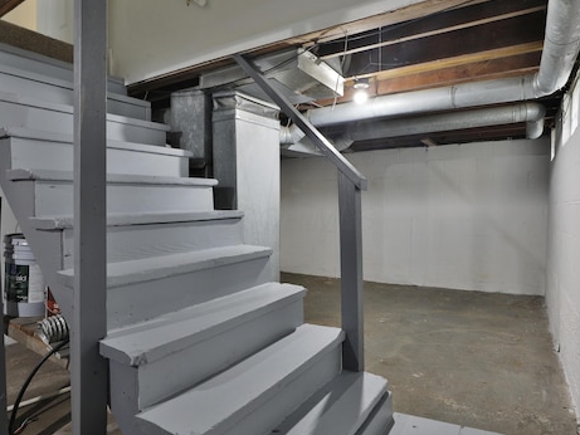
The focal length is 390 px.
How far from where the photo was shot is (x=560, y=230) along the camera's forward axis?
3098 millimetres

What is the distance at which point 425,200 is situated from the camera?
533 cm

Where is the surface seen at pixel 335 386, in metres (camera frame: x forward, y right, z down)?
(1.73, 0.20, 0.75)

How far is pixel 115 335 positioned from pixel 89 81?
31.7 inches

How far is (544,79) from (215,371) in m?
2.32

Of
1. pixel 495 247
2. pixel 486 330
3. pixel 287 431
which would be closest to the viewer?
pixel 287 431

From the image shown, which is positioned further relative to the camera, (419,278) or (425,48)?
(419,278)

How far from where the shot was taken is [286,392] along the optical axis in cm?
148

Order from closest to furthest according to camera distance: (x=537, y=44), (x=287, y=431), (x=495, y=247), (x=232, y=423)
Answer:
(x=232, y=423)
(x=287, y=431)
(x=537, y=44)
(x=495, y=247)

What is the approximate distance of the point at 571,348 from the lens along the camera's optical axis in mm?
2317

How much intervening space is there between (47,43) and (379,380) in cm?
285

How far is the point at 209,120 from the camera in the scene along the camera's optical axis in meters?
2.67

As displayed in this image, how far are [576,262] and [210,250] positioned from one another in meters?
2.06

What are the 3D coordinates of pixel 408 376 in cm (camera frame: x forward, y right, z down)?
(265, 80, 108)

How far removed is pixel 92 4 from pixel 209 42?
3.91 feet

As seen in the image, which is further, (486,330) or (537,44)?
(486,330)

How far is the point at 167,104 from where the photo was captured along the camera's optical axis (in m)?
3.04

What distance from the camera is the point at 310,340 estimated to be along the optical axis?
5.73ft

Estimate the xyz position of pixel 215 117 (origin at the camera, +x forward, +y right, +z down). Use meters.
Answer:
(2.65, -0.50, -0.67)

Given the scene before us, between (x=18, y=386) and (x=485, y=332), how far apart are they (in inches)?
144

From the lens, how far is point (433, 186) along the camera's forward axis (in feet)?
17.3

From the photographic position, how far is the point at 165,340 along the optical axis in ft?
4.09

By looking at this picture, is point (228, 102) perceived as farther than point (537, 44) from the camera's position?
Yes
